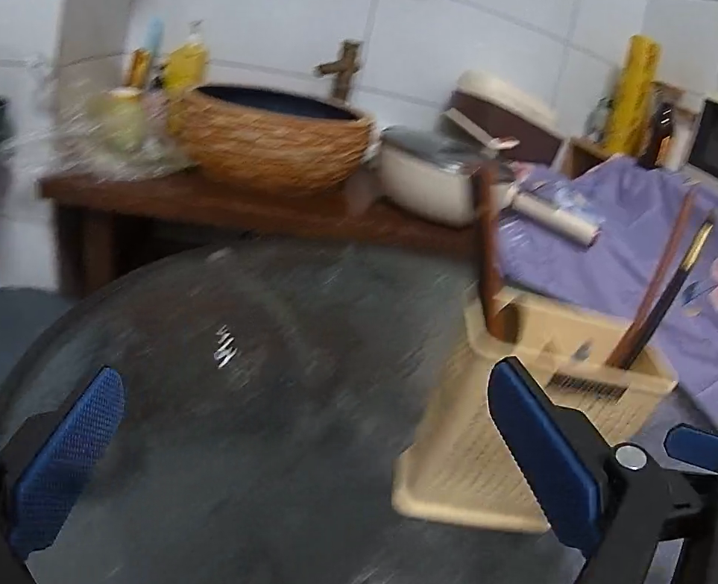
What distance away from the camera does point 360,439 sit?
36.5 centimetres

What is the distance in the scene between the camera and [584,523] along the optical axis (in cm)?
7.0

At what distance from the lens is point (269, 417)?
361 millimetres

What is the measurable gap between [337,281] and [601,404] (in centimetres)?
39.2

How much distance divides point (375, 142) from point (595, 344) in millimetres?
910

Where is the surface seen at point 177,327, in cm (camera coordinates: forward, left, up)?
(42.4, 17.6, -3.8)

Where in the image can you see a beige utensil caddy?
(464,447)

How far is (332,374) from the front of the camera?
0.428 meters

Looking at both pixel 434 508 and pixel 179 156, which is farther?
pixel 179 156

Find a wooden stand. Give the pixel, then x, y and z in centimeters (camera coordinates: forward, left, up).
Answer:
[234,201], at (72.0, 20.4, 14.7)

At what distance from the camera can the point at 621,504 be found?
0.063 meters

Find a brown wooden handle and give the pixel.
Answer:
(487, 245)

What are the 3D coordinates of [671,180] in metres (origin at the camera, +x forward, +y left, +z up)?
(0.906, -0.775, 0.237)

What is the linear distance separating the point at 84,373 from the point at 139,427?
0.250ft

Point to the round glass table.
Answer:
(234, 402)

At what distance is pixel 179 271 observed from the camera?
0.506 m

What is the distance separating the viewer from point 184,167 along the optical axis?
74.9 cm

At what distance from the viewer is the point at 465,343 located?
269 mm

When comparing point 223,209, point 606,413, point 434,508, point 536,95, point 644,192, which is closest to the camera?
point 606,413

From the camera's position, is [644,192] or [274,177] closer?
[274,177]

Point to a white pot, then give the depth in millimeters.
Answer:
[434,179], 779 millimeters

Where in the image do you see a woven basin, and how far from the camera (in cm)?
(277, 141), 69.2 cm

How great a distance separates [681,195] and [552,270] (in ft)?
1.439
